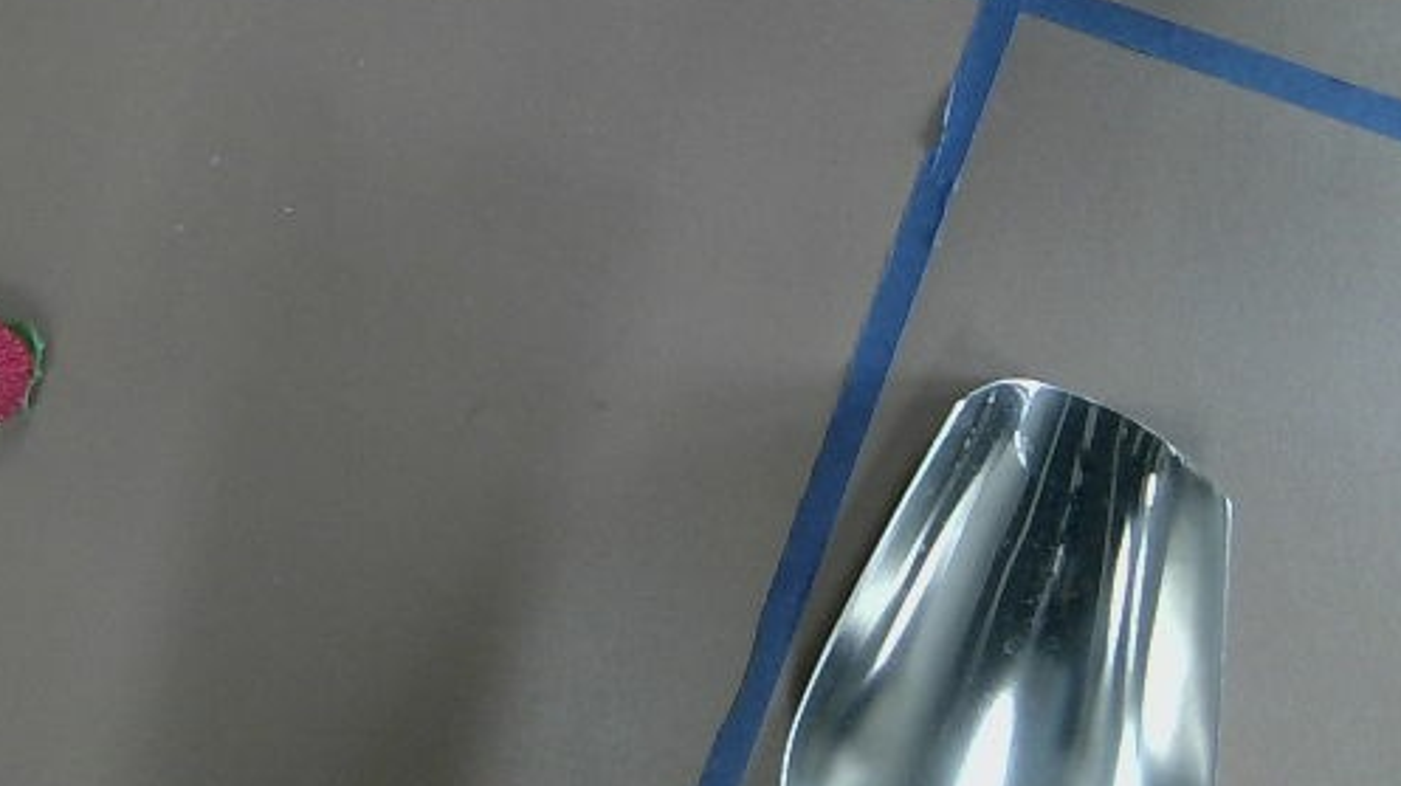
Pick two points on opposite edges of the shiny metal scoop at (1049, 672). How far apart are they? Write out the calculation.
Real size ~ 9.6 cm
Edges: (820, 657), (1217, 683)
Apparent size = sqrt((1217 - 820)**2 + (683 - 657)**2) = 398 px
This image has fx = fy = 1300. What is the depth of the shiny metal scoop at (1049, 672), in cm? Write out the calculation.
Distance from the camera = focal length * real size / apparent size = 1300 * 9.6 / 398 = 31.4 cm
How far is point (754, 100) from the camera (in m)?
0.342
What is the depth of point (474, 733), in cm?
34.3
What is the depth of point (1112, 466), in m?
0.326
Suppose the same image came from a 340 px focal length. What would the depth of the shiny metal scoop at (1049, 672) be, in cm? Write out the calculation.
Distance from the camera = focal length * real size / apparent size = 340 * 9.6 / 398 = 8.2 cm
